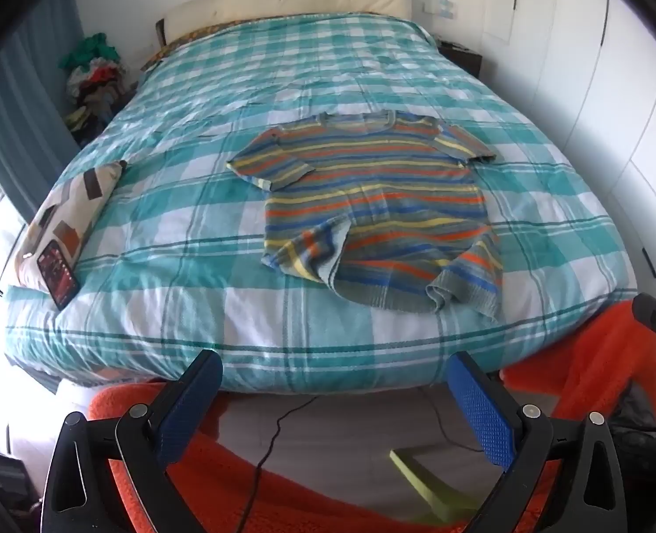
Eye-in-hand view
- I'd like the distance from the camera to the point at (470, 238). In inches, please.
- Estimated at 13.8 inches.
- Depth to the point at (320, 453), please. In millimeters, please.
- It's roughly 591 millimeters from the lens.
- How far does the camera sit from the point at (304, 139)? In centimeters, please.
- Somewhere near 51.7 centimeters.
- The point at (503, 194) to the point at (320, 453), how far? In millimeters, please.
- Around 734 millimeters, point to point.
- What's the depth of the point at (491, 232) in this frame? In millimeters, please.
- The camera is 355 millimeters from the point at (491, 232).
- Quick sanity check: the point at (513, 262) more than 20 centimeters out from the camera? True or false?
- true
